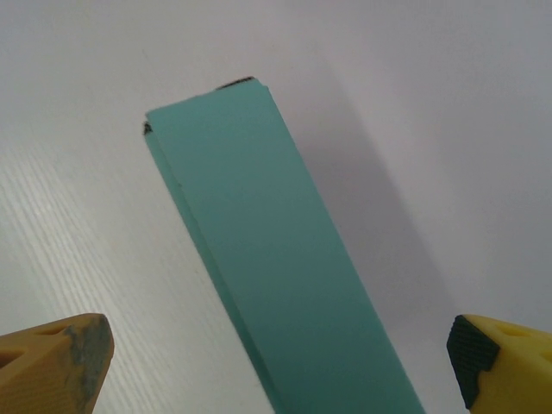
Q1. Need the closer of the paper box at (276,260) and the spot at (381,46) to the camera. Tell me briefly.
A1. It looks like the paper box at (276,260) is nearer.

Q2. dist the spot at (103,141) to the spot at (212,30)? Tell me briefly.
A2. Estimated: 100 millimeters.

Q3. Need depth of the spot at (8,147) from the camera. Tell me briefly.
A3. It's about 205 millimeters away.

